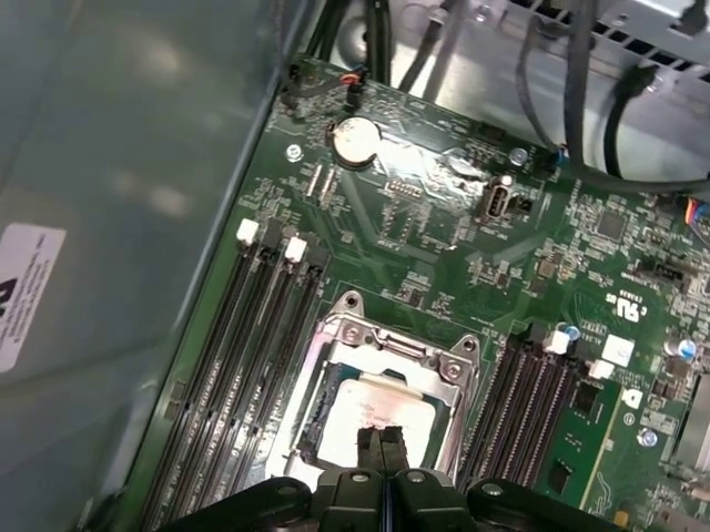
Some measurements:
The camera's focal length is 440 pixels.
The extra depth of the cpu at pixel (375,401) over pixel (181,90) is 2.7 in.
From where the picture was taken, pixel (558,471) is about 7.1 in away.
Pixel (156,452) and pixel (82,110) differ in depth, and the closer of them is pixel (82,110).
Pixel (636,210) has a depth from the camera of 7.9 in.
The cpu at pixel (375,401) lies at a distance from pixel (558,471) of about 3.2 in.
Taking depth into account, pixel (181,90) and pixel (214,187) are 2.2 in apart.
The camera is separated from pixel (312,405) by 7.4 in.
